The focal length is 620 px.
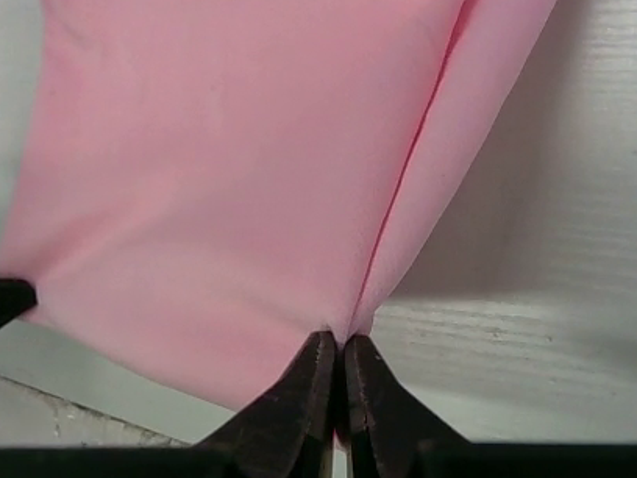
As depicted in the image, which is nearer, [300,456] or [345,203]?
[300,456]

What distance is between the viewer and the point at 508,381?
8.10 inches

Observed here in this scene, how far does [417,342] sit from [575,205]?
74mm

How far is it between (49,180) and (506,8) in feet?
0.726

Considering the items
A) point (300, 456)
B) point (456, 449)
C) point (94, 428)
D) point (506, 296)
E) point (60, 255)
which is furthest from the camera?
point (94, 428)

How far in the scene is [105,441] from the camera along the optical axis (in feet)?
1.101

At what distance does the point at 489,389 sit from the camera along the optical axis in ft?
0.688

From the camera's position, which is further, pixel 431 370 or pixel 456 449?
pixel 431 370

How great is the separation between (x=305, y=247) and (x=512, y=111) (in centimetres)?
8.4

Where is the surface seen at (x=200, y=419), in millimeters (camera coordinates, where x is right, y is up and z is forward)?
(-56, -86, 292)

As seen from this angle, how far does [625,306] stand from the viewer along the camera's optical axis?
18.2 cm

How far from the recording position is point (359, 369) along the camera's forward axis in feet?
0.369

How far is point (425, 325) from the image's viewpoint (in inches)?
8.66

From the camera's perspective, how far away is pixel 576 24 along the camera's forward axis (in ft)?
0.587

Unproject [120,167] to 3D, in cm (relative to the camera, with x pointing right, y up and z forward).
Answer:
(-8.7, 3.1, 27.5)

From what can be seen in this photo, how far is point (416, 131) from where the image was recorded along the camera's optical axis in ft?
0.646

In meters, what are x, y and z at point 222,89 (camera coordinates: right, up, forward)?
(-0.037, 0.058, 0.242)

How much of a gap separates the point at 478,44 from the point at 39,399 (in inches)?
12.56

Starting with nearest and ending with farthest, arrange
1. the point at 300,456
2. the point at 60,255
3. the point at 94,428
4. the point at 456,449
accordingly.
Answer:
the point at 456,449
the point at 300,456
the point at 60,255
the point at 94,428

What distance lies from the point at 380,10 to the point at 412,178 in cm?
5.7

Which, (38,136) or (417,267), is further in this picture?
(38,136)

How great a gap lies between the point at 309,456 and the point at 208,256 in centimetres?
17.9

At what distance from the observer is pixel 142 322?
0.883ft
